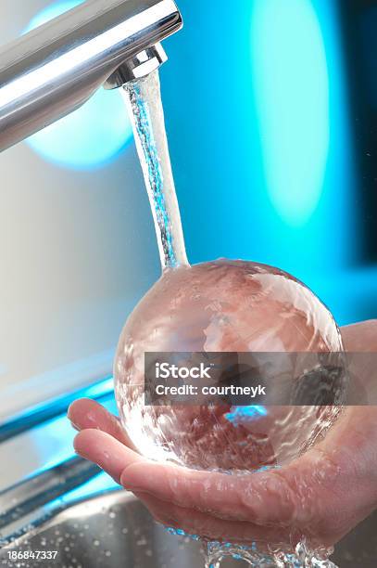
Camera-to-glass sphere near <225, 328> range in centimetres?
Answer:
around 45.9 cm
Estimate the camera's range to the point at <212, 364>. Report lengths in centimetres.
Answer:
around 45.9 cm
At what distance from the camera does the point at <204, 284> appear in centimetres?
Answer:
around 47.3 cm
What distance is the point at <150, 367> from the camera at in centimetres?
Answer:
around 46.1 cm
